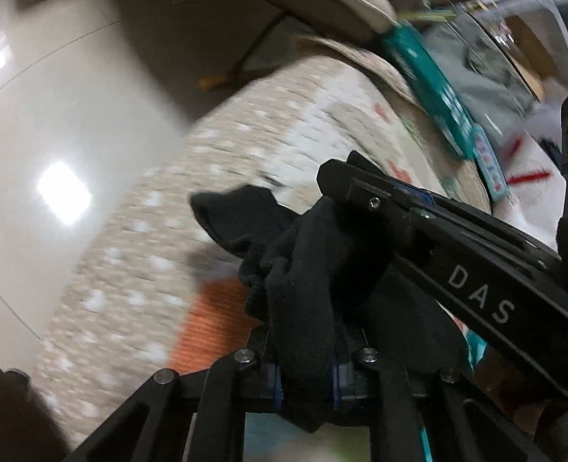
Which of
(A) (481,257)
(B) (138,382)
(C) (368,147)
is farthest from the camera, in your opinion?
(C) (368,147)

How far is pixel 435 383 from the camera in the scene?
0.061 meters

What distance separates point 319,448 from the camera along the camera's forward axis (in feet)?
0.589

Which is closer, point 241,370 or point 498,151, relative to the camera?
point 241,370

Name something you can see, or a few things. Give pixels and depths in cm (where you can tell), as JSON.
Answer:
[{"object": "black pants", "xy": [303, 272]}, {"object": "quilted beige blanket", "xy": [144, 272], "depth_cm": 16.1}]

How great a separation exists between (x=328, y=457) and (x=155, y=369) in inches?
7.19

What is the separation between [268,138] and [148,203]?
0.126 meters

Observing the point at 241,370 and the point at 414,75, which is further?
the point at 414,75

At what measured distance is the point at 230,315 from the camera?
0.567 ft

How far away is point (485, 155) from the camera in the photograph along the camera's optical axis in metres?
0.528

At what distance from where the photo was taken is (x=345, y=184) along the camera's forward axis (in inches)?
4.64

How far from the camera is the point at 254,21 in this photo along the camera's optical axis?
0.798m

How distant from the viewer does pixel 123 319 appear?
143mm

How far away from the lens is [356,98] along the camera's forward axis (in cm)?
34.3

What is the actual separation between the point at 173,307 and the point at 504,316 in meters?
0.171

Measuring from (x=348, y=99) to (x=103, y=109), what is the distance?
1.635 ft

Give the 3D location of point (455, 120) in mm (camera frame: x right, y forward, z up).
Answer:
(345, 423, 230)

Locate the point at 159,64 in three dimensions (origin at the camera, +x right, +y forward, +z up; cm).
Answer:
(-33.1, 52.6, 42.5)
